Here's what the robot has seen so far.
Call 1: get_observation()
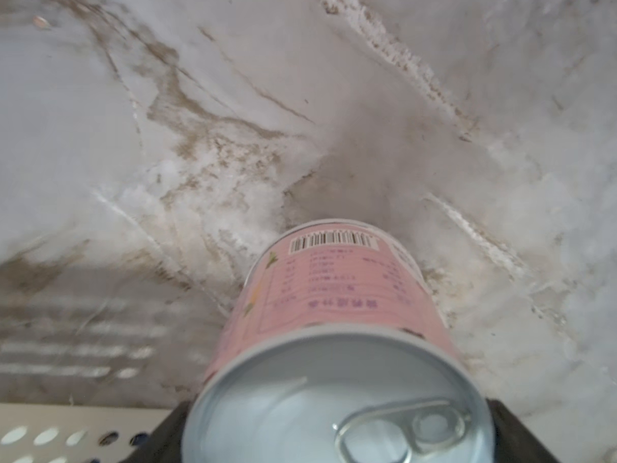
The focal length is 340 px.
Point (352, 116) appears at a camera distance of 15.6 centimetres.
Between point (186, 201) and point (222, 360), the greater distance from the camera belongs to point (186, 201).
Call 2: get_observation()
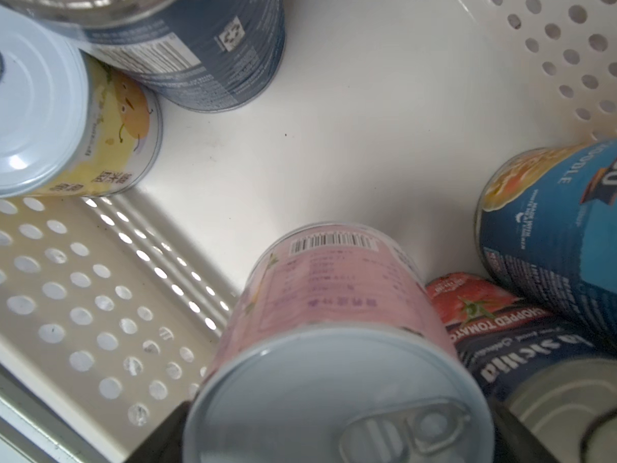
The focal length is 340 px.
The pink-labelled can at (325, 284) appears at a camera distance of 8.7 centimetres.
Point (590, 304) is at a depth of 11.1 centimetres.
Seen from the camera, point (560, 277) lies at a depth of 12.3 centimetres.
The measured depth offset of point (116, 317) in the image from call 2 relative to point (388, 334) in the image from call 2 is 10.0 centimetres.
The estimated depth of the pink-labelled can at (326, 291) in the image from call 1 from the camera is 8.6 centimetres.
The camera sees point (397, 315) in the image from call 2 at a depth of 7.7 centimetres.
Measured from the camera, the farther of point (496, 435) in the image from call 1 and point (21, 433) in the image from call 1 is point (21, 433) in the image from call 1.
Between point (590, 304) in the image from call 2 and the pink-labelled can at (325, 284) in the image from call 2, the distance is 9.8 centimetres.
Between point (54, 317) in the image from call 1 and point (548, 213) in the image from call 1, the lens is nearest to point (548, 213) in the image from call 1.
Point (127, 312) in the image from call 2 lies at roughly 17.8 centimetres from the camera.
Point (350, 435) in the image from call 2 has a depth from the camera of 8.2 centimetres.
